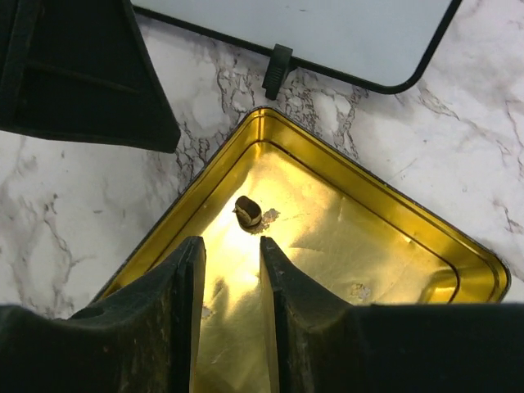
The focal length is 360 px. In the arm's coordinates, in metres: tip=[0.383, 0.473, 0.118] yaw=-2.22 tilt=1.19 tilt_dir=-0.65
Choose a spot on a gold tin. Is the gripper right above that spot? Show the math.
Gold tin: pixel (372, 246)
Where the gripper would land: (238, 270)
Error right in the image: about 0.091 m
Error up in the image: about 0.015 m
Image right, in the arm's axes = (cos(yaw), sin(yaw)) = (cos(-2.22), sin(-2.22)) = (-0.605, -0.797)
Image up, in the arm's axes = (-sin(yaw), cos(yaw)) = (0.797, -0.605)
Move = error right * image right + error up * image up = 0.091 * (-0.605, -0.797) + 0.015 * (0.797, -0.605) = (-0.043, -0.082) m
Goal = tip + move = (0.383, 0.473) + (-0.043, -0.082) = (0.340, 0.391) m
Length of the move = sqrt((-0.043)^2 + (-0.082)^2) = 0.093 m
Lined up (within 0.02 m)? 0.093 >= 0.02, so no
